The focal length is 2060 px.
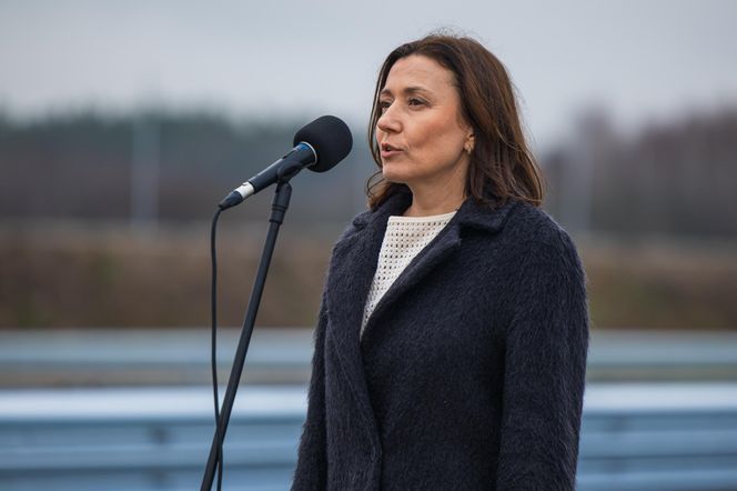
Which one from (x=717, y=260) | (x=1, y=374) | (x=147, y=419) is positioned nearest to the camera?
(x=147, y=419)

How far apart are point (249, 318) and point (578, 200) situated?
63067 mm

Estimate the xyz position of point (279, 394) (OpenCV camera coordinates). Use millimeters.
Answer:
(-420, 702, 9680)

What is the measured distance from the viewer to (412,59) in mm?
5133

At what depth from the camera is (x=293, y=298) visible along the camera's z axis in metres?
54.7

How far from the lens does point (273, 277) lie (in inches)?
2184

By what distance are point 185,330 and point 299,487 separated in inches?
1736

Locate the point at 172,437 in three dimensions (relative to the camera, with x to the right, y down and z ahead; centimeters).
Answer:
(-86, 84, 904)

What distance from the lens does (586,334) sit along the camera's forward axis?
15.5ft

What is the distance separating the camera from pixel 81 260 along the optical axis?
172ft

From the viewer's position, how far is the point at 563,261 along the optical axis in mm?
4664

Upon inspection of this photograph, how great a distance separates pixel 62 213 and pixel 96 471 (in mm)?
54686

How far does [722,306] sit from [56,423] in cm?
6096

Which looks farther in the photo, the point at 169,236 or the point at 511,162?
the point at 169,236

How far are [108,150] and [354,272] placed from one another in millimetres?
59275

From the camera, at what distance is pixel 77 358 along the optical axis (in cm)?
2292

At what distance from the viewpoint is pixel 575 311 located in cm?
464

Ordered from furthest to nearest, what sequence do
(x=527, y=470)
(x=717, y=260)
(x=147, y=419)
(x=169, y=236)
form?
(x=717, y=260) → (x=169, y=236) → (x=147, y=419) → (x=527, y=470)

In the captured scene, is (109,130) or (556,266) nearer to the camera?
(556,266)

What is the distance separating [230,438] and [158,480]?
115 centimetres

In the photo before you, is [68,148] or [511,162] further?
[68,148]

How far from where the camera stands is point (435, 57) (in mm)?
5078

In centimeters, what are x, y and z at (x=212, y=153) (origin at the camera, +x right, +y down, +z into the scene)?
(-533, -313, 7031)
